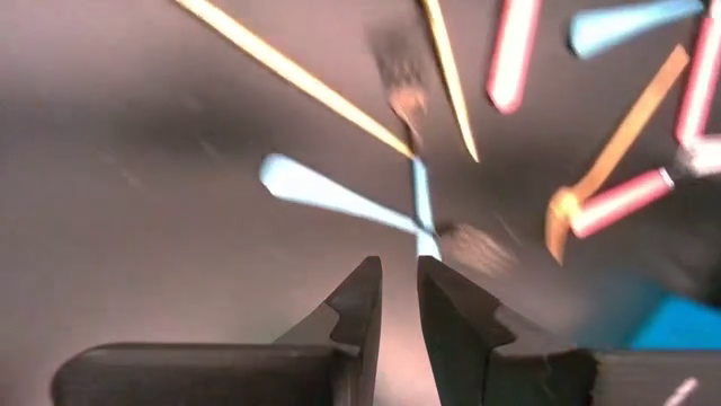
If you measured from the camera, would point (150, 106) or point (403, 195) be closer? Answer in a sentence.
Pretty sure it's point (150, 106).

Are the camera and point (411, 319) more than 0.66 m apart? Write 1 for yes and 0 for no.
0

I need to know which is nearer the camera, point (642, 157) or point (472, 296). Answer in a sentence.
Point (472, 296) is nearer the lens.

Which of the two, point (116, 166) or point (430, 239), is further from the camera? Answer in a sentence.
It's point (430, 239).

